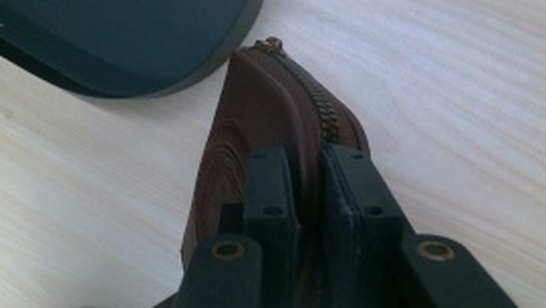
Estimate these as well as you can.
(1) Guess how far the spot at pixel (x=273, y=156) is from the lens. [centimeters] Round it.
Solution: Roughly 11 cm.
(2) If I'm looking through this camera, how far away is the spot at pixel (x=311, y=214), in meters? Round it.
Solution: That's 0.11 m.
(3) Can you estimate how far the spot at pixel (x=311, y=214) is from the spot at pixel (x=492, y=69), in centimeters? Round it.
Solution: Approximately 16 cm.
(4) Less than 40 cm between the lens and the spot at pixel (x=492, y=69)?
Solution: Yes.
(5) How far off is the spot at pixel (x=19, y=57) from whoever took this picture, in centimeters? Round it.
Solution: Somewhere near 25 cm.
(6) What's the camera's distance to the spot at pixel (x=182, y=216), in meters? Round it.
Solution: It's roughly 0.25 m from the lens.
